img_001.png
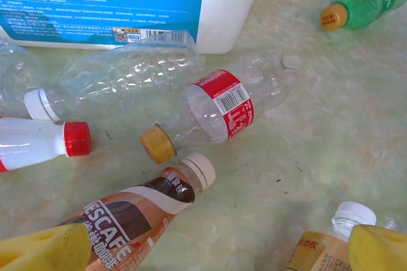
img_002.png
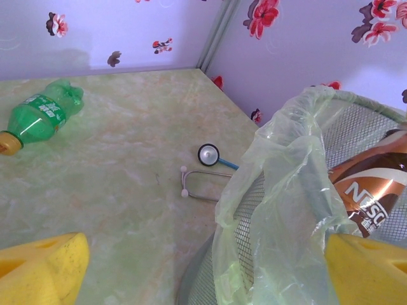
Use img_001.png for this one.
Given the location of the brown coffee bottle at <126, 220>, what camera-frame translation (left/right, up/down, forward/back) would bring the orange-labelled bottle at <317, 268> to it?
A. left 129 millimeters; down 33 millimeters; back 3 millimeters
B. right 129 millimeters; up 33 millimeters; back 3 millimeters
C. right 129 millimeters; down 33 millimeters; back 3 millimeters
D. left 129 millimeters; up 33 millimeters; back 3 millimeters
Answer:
D
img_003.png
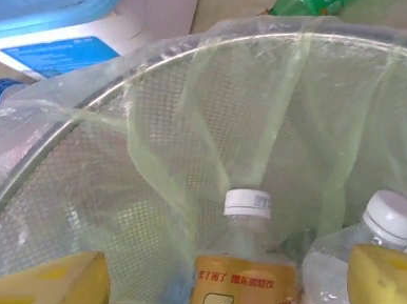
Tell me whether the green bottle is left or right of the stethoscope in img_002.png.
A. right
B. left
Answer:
B
